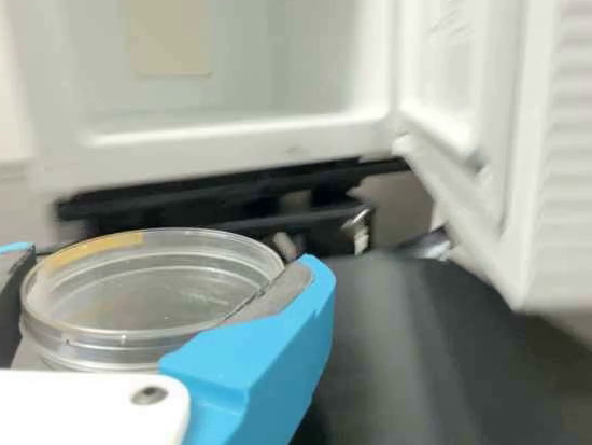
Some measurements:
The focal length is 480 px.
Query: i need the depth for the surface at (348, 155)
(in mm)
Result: 431 mm from the camera.
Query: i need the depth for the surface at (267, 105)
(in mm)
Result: 700 mm from the camera.
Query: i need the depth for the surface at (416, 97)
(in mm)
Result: 412 mm from the camera.
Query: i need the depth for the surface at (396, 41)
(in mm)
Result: 436 mm from the camera.
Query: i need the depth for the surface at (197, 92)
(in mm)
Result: 670 mm from the camera.
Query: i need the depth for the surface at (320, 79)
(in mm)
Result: 570 mm from the camera.
